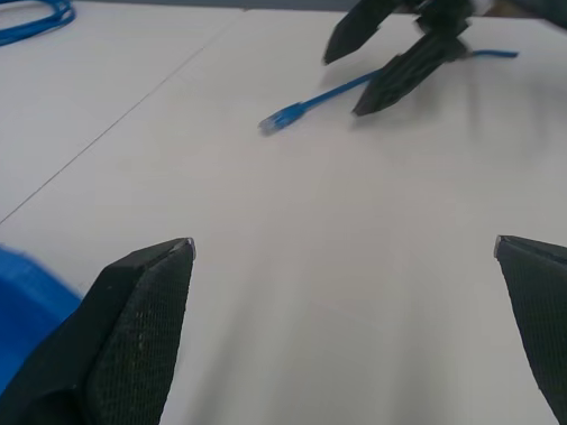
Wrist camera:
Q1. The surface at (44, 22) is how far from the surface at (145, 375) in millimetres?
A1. 640 mm

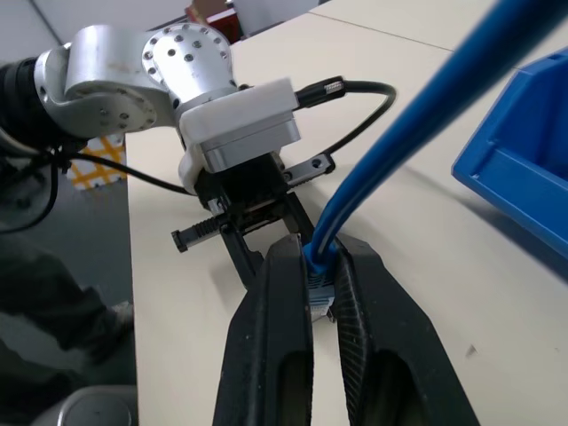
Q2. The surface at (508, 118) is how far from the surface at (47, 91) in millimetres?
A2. 275 mm

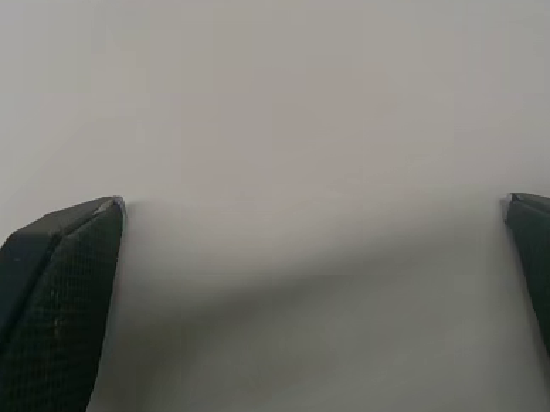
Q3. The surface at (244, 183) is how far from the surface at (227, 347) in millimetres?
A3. 30 mm

